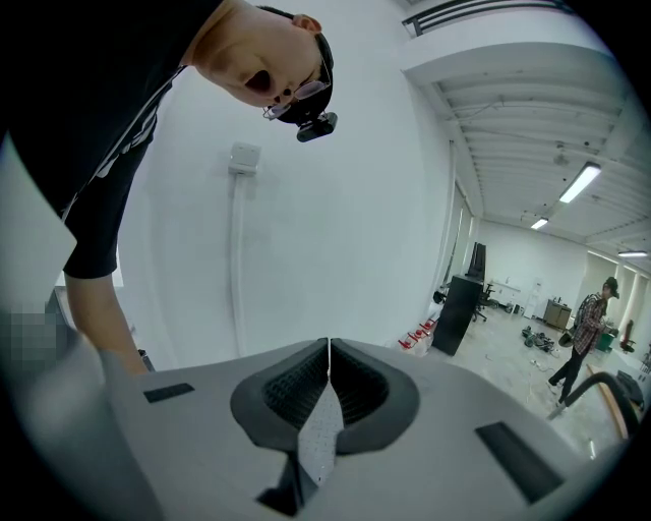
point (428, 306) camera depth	1802 mm
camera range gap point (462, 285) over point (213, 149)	1281 mm
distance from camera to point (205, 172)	339 mm
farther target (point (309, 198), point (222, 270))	point (309, 198)
